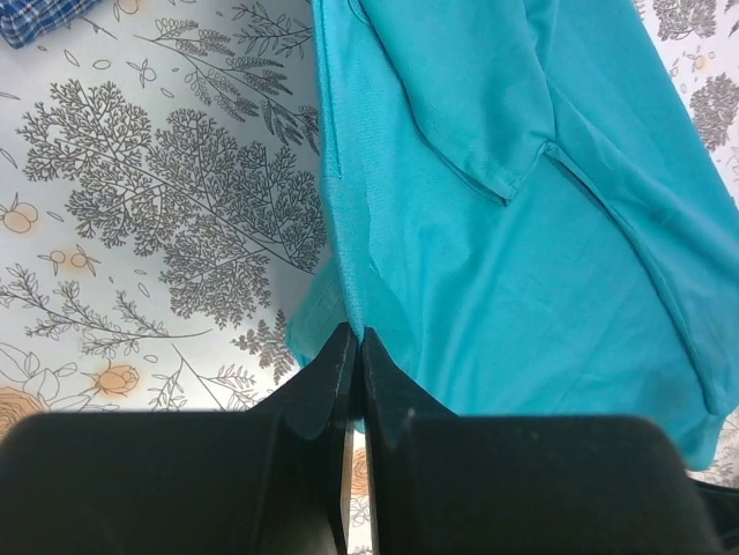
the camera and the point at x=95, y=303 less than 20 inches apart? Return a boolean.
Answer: true
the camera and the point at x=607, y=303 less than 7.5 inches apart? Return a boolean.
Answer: false
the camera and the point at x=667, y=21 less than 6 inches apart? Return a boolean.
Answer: false
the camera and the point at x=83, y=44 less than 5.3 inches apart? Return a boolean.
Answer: false
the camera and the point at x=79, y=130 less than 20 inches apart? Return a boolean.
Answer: true
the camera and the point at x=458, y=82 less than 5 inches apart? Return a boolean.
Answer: false
